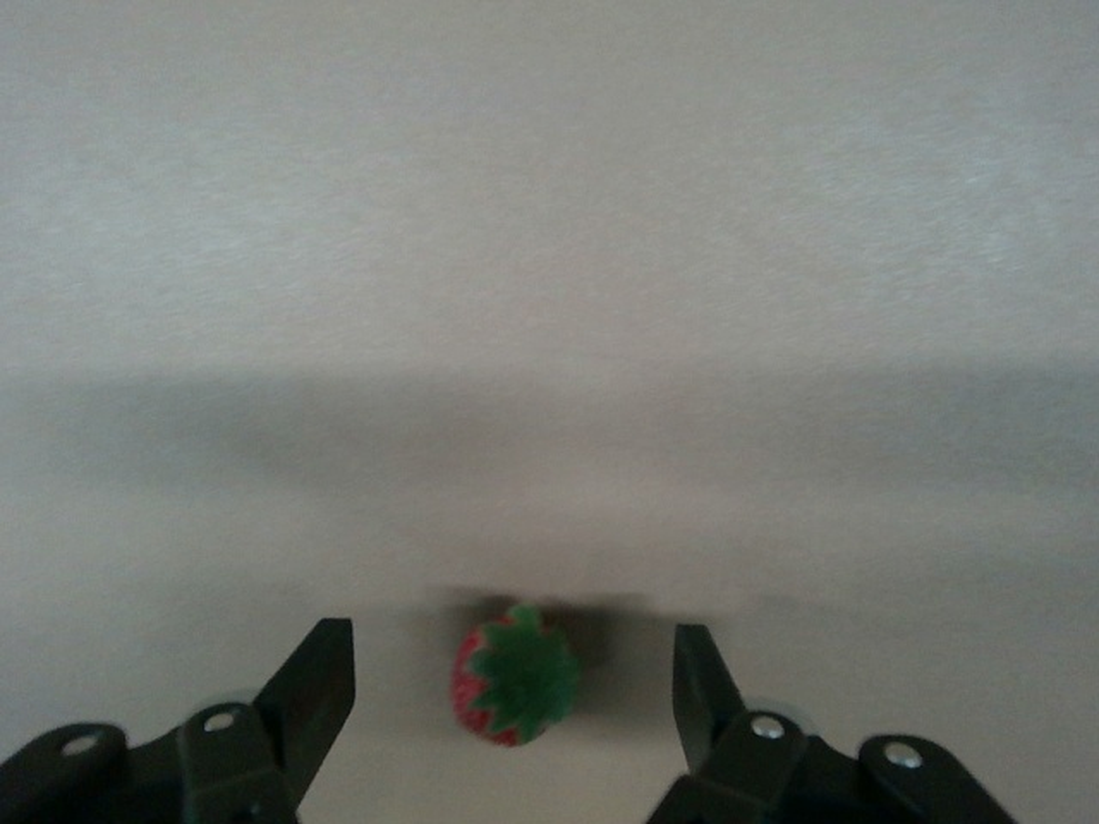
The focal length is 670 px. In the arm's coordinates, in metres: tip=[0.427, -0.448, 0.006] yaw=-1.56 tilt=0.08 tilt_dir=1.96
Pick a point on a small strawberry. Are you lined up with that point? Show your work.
Small strawberry: pixel (514, 677)
Going straight down, the gripper lands at: (513, 670)
Gap right in the image ≈ 0.001 m
Gap up in the image ≈ 0.002 m
Image right, in the arm's axes = (cos(yaw), sin(yaw)) = (cos(-1.56), sin(-1.56)) = (0.011, -1.000)
Image up, in the arm's axes = (-sin(yaw), cos(yaw)) = (1.000, 0.011)
Move = gap right × image right + gap up × image up = 0.001 × (0.011, -1.000) + 0.002 × (1.000, 0.011) = (0.002, -0.001) m
Target = tip + move = (0.427, -0.448) + (0.002, -0.001) = (0.429, -0.449) m
Length of the move = √(0.002² + (-0.001)²) = 0.002 m
Lined up (within 0.02 m)? 0.002 < 0.02, so yes
